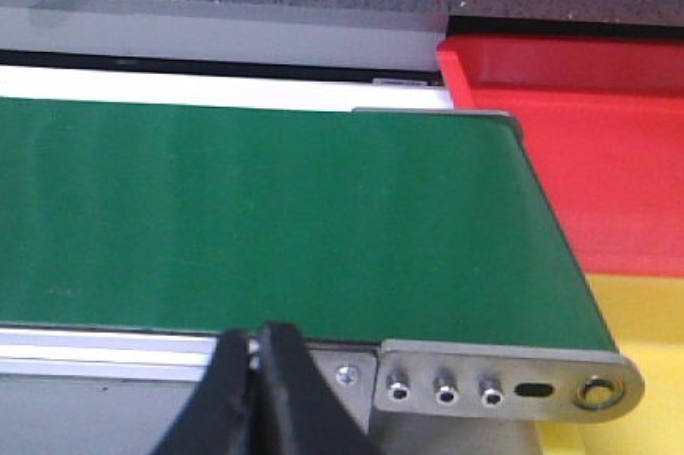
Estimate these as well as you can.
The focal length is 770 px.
If the image were mistakenly rotated 180 degrees, which side of centre would the yellow plastic tray at pixel <683, 432> land on, right or left?
Answer:
left
With 12 o'clock as straight ahead, which is closer to the direction of the glossy red plastic tray at pixel <636, 148> for a viewer in front of the camera looking back at it: 3 o'clock or 9 o'clock?
Answer:
9 o'clock
If you push the yellow plastic tray at pixel <683, 432> toward the centre of the photo, on which side of it are you, left or right?
Answer:
right
Is more or less of the glossy red plastic tray at pixel <636, 148> found on the photo's left half than on its right half?
Answer:
less
